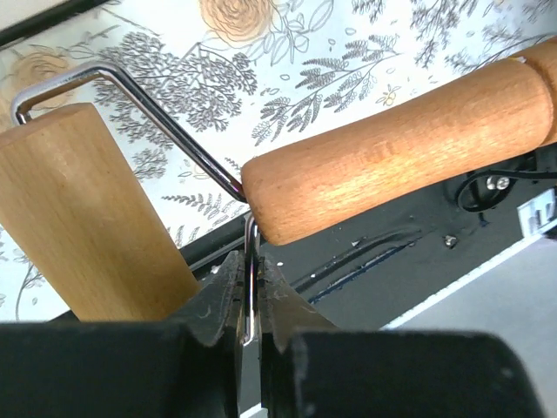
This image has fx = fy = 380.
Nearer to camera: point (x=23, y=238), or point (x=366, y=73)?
point (x=23, y=238)

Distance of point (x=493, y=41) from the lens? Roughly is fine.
about 10 in

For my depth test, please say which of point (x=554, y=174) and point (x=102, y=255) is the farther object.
point (x=554, y=174)

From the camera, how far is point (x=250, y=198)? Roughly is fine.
about 4 in

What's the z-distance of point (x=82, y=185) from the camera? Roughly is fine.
about 4 in

